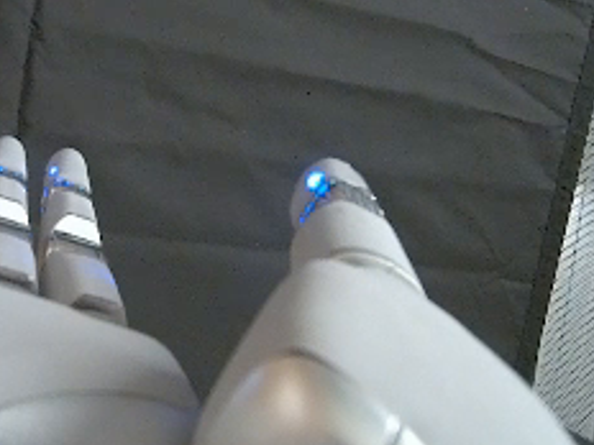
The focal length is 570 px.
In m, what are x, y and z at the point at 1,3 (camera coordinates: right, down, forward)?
(-0.289, -0.201, 0.494)

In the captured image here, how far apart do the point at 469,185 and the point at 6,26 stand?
621 mm

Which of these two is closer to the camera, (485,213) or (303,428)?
(303,428)

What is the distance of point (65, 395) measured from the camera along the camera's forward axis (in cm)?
6.0

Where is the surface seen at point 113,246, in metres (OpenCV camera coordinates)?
(-0.201, 0.027, 0.609)

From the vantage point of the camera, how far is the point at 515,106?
867 mm

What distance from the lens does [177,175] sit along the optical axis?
639 mm

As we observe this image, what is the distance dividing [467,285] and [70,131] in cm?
56.7

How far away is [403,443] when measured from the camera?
0.191 feet

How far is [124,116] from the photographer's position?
23.29 inches

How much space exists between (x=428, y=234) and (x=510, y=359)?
0.704 feet

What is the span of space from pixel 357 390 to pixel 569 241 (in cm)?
182.8

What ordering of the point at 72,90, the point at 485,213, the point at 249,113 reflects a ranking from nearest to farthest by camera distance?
the point at 72,90 → the point at 249,113 → the point at 485,213

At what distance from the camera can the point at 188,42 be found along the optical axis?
0.619 metres

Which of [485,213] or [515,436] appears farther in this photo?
[485,213]

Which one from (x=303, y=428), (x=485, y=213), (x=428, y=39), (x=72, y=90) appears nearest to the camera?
(x=303, y=428)

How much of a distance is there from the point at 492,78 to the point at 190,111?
41.8 centimetres

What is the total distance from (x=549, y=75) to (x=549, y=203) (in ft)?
0.526

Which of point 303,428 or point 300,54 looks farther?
point 300,54

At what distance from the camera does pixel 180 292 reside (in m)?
0.663

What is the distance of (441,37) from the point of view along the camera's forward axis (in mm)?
794

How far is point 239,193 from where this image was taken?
685 millimetres

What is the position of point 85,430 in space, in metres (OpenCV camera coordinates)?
(-0.022, 0.021, 0.059)
